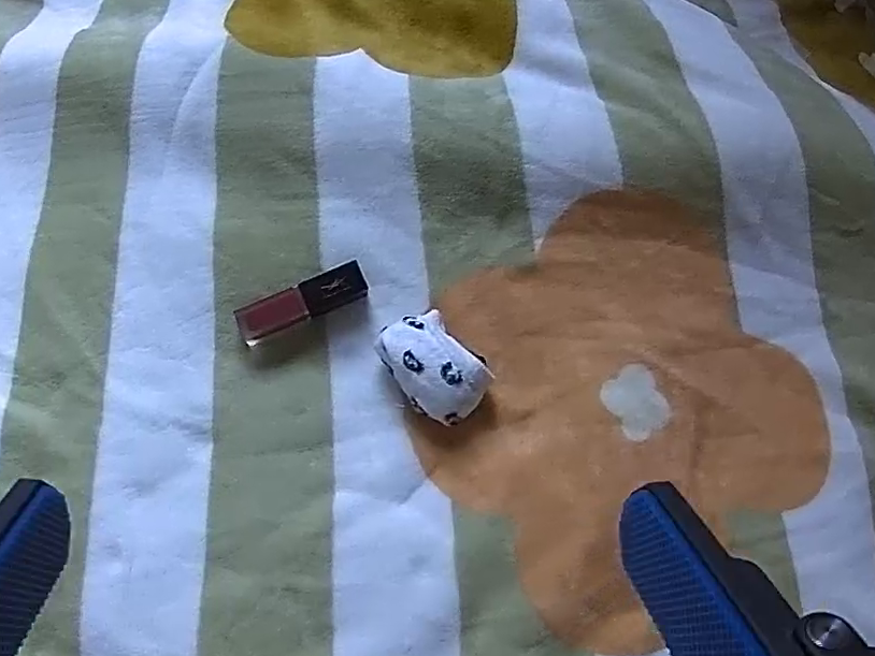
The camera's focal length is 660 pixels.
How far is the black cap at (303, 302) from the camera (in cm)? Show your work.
Real size ≈ 8.3 cm
Edges: (239, 330), (363, 276)
Apparent size = √((363 - 239)² + (330 - 276)²) = 135 px
Distance = focal length · real size / apparent size = 660 · 8.3 / 135 = 40.6 cm
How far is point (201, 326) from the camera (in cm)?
41.5
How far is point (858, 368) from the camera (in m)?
0.34
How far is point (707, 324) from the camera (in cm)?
38.0
